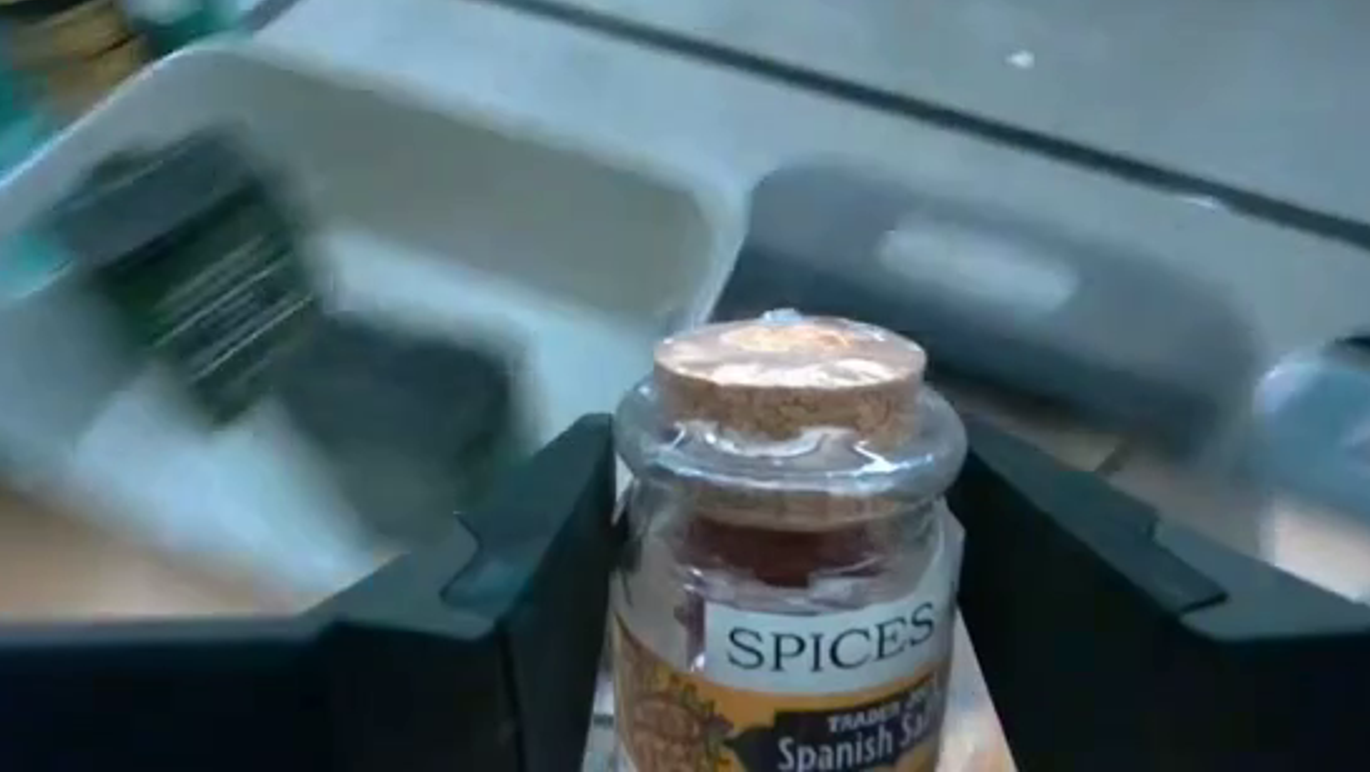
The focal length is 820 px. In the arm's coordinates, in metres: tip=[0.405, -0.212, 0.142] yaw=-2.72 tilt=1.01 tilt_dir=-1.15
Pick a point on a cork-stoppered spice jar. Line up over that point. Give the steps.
Cork-stoppered spice jar: pixel (767, 547)
Where the gripper would land: (777, 460)
Offset right in the picture: about -0.003 m
Offset up in the picture: about -0.019 m
Picture right, in the arm's axes = (cos(yaw), sin(yaw)) = (cos(-2.72), sin(-2.72)) = (-0.912, -0.409)
Picture up, in the arm's axes = (-sin(yaw), cos(yaw)) = (0.409, -0.912)
Move = offset right * picture right + offset up * picture up = -0.003 * (-0.912, -0.409) + (-0.019) * (0.409, -0.912) = (-0.005, 0.019) m
Target = tip + move = (0.405, -0.212) + (-0.005, 0.019) = (0.400, -0.193) m
Length of the move = sqrt((-0.005)^2 + 0.019^2) = 0.01965 m
Lined up already (within 0.02 m)? 0.01965 < 0.02, so yes
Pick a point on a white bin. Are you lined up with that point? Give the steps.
White bin: pixel (469, 246)
Where the gripper would land: (777, 460)
Offset right in the picture: about -0.096 m
Offset up in the picture: about 0.158 m
Picture right, in the arm's axes = (cos(yaw), sin(yaw)) = (cos(-2.72), sin(-2.72)) = (-0.912, -0.409)
Picture up, in the arm's axes = (-sin(yaw), cos(yaw)) = (0.409, -0.912)
Move = offset right * picture right + offset up * picture up = -0.096 * (-0.912, -0.409) + 0.158 * (0.409, -0.912) = (0.152, -0.105) m
Target = tip + move = (0.405, -0.212) + (0.152, -0.105) = (0.557, -0.317) m
Length of the move = sqrt(0.152^2 + (-0.105)^2) = 0.185 m
Lined up (within 0.02 m)? 0.185 >= 0.02, so no
